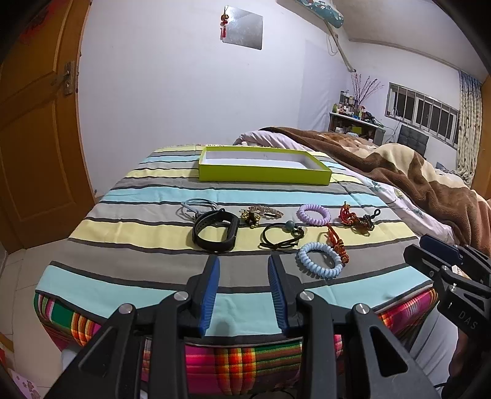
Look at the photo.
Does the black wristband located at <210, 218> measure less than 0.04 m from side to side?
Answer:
no
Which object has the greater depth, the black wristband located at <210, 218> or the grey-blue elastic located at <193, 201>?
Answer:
the grey-blue elastic
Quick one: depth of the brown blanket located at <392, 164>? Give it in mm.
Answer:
656 mm
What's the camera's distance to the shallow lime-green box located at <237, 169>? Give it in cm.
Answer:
34.7 cm
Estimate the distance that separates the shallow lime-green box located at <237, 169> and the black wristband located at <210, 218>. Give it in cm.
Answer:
13.8 cm
